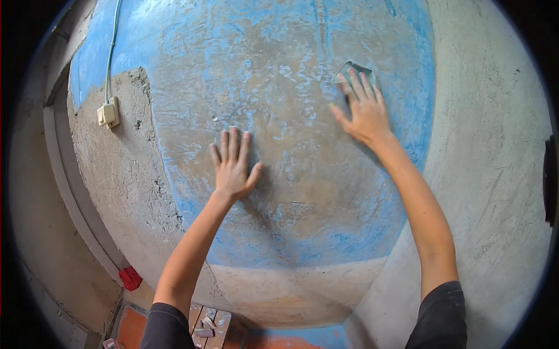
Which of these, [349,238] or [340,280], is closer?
[349,238]

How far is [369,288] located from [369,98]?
2.910 ft

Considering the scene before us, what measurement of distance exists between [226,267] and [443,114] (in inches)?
36.76

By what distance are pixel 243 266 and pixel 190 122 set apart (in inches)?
21.74

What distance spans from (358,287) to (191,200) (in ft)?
2.78

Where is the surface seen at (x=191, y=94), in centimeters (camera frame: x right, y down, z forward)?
(-22.4, -20.9, 35.5)

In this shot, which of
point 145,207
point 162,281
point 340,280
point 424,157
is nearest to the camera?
point 162,281

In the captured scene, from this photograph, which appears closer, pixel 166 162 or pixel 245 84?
pixel 245 84

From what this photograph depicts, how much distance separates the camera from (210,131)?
15.76 inches

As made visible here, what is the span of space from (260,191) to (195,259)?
253 millimetres

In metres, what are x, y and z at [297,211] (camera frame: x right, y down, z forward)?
(0.039, 0.087, 0.508)

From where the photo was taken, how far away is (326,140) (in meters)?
0.41

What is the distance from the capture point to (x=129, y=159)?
428 mm

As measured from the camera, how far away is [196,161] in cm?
43.5

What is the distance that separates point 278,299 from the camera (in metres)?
0.78

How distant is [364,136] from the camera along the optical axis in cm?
33.8

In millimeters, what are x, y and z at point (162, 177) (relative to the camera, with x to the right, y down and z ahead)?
(-374, -13, 461)

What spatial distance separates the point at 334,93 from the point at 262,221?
0.40 meters

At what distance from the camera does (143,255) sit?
2.231 ft

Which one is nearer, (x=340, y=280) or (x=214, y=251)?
(x=214, y=251)

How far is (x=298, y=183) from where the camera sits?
1.527ft

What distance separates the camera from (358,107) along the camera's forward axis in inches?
13.02

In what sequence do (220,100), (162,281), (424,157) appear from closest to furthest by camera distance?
(162,281)
(220,100)
(424,157)
